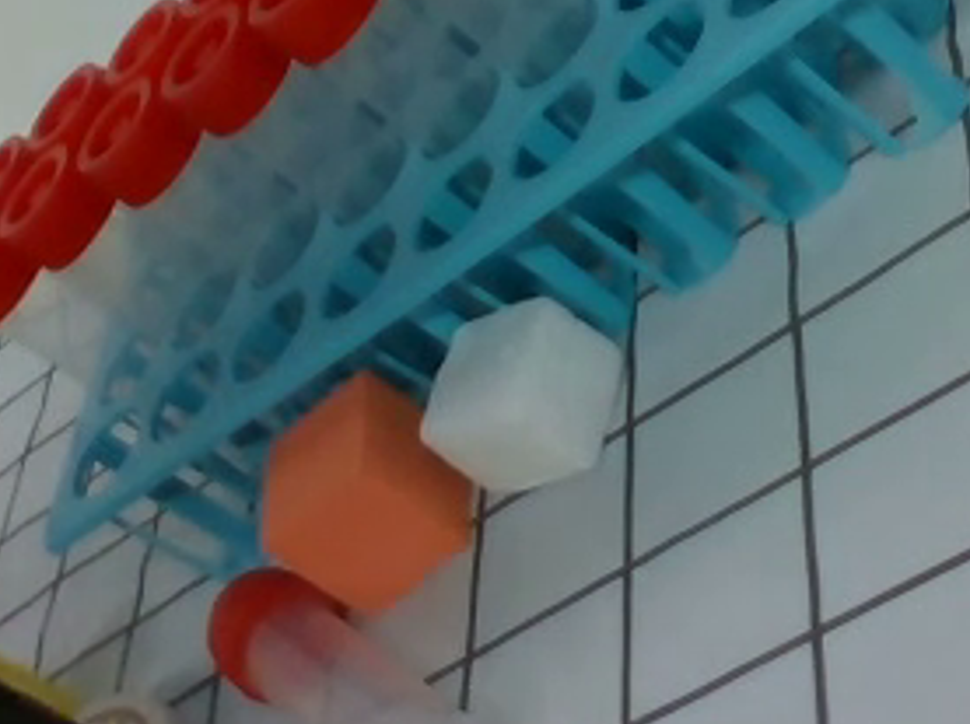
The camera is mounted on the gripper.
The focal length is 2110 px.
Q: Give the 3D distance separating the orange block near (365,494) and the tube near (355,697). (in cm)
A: Roughly 4.3 centimetres.
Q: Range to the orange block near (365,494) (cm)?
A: Roughly 44.1 centimetres.
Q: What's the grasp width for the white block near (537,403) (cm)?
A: Roughly 3.8 centimetres.
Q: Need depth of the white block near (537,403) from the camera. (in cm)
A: Roughly 42.8 centimetres.
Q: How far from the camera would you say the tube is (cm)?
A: Roughly 41.9 centimetres.
